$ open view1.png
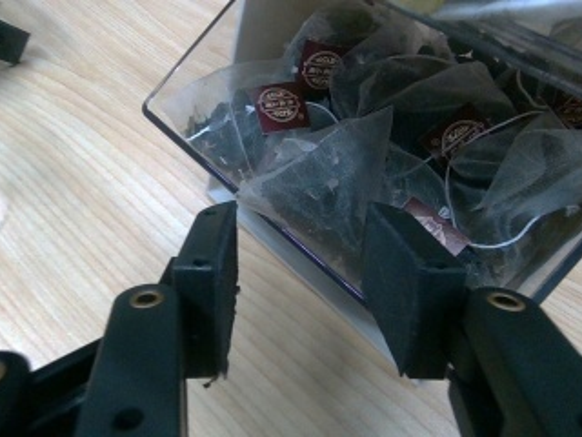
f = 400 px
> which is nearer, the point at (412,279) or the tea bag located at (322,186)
point at (412,279)
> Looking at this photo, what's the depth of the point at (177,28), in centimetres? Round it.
31
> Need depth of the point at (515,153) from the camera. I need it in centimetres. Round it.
11
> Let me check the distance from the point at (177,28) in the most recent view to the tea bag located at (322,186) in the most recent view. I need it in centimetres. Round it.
25
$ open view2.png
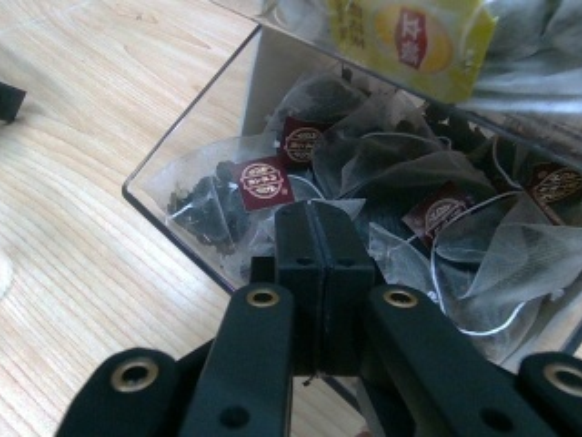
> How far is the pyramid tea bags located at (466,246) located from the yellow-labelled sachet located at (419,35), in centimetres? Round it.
7
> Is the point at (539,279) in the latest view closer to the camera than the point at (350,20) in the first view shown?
yes
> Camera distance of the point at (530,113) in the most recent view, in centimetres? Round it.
7
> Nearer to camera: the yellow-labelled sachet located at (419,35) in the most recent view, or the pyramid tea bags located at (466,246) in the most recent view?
yellow-labelled sachet
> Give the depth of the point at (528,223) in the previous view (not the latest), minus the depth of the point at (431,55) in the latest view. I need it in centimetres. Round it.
3
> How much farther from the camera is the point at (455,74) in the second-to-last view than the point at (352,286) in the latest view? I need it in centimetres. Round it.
5
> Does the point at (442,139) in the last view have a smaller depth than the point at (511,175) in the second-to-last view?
no
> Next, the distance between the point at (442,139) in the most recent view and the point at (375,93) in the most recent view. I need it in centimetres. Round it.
3
